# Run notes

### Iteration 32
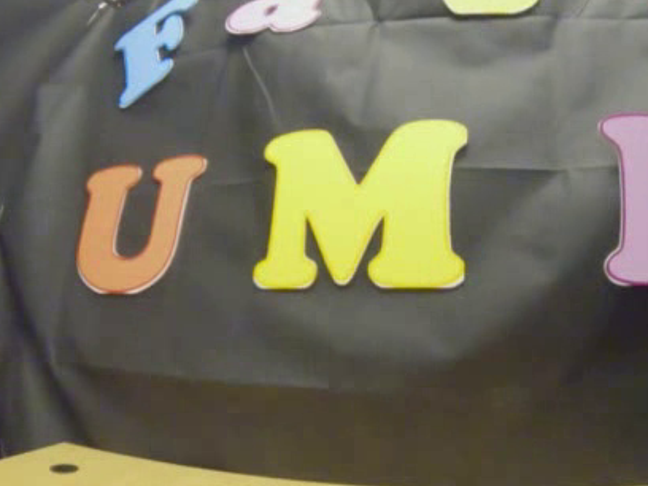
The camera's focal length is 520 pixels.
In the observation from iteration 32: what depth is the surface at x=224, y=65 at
It's roughly 1.137 m from the lens.

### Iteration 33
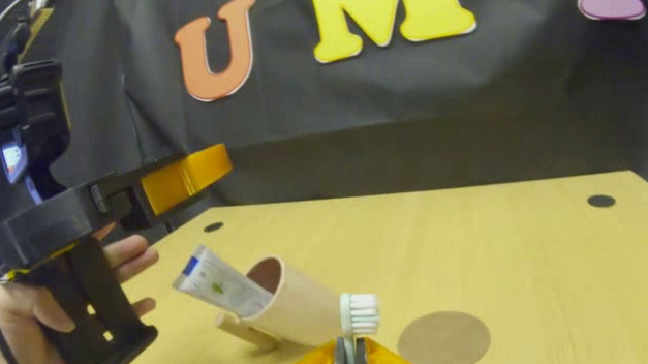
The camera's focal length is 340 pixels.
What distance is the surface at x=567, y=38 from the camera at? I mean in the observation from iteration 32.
Looks like 0.837 m.

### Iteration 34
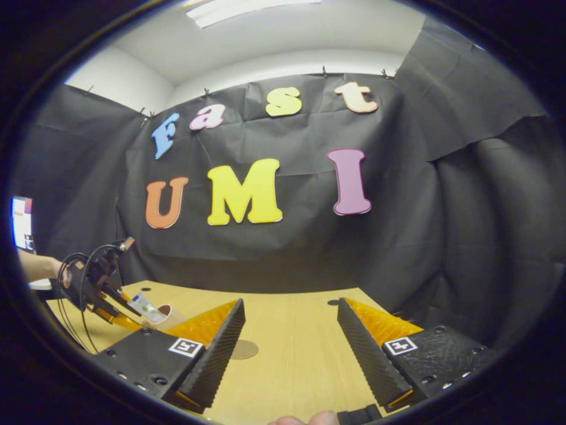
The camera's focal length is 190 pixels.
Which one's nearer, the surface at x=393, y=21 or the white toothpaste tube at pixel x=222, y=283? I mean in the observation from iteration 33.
the white toothpaste tube at pixel x=222, y=283
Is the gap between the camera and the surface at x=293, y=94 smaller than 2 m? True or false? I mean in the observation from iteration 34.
true
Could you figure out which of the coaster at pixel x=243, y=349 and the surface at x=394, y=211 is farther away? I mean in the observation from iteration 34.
The farther one is the surface at x=394, y=211.
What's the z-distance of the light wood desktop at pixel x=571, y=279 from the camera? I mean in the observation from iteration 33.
I'd estimate 0.289 m.
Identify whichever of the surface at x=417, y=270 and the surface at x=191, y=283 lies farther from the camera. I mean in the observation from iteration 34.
The farther one is the surface at x=191, y=283.
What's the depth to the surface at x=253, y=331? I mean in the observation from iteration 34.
Depth: 0.425 m.
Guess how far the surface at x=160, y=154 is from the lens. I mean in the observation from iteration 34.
It's about 1.074 m away.
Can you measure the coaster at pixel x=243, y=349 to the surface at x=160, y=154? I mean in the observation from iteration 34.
About 1.356 m, straight-line.
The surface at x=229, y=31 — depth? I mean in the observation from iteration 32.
Approximately 1.194 m.
